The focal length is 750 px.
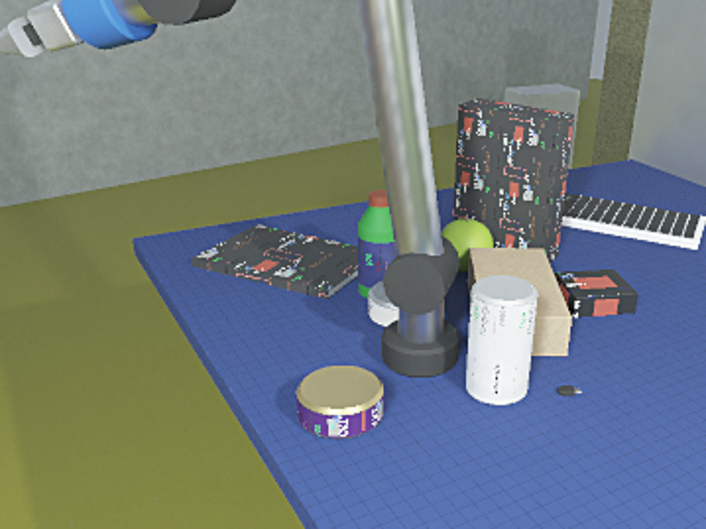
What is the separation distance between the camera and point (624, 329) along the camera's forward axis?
0.900 metres

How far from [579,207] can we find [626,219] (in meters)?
0.084

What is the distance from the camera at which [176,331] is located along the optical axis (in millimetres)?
2556

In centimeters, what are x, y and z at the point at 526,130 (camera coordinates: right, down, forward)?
(23.4, -18.1, 100.6)

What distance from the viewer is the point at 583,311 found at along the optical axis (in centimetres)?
92.8

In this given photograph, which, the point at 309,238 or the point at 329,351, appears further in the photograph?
the point at 309,238

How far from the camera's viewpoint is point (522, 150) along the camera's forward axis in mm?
1019

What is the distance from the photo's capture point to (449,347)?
0.807 metres

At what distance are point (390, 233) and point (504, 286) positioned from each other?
0.791 ft

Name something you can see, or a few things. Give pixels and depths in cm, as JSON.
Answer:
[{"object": "bottle", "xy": [374, 242], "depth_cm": 95.3}, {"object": "book", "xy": [284, 260], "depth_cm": 107.4}, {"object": "box", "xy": [596, 293], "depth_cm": 92.7}, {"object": "can", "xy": [500, 339], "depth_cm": 72.4}]

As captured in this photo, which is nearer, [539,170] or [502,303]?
[502,303]

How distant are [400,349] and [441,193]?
616 mm

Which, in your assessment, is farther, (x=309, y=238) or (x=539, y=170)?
(x=309, y=238)

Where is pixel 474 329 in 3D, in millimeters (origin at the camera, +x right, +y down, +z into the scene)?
(122, 64, 740)

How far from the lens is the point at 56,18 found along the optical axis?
769mm

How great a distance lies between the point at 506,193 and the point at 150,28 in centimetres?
50.9

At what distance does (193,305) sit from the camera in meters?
0.979

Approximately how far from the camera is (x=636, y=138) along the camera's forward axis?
5.111ft
